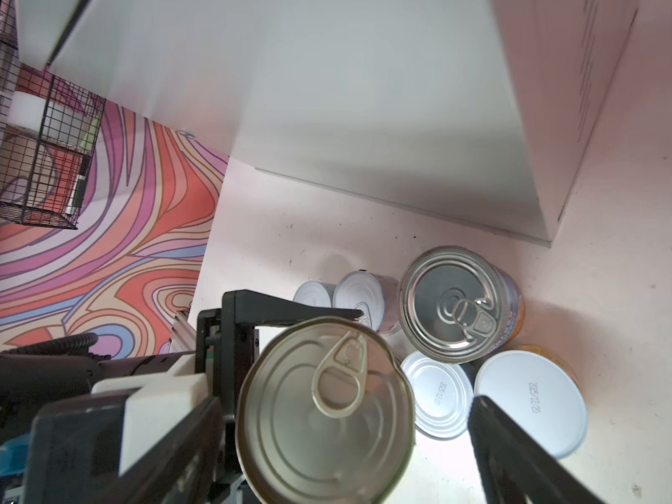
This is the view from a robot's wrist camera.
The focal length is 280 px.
### Can you tell how far the surface at x=52, y=237 is from the camera? Roughly is fine.
57 cm

### Estimate how far from the lens the surface at x=654, y=174 is. Roughly is fine.
23 cm

### The surface at x=616, y=340 closer than 47 cm to the lens? Yes or no?
yes

### Let me know the depth of the surface at x=500, y=76. Roughly is fine.
8 cm

### So which is further, the surface at x=98, y=33 or the surface at x=397, y=95?
the surface at x=98, y=33

### Find the depth of the surface at x=95, y=485. Roughly is fine.
9 cm

### how far the surface at x=95, y=485 from the surface at x=500, y=76
Roughly is fine.
16 cm

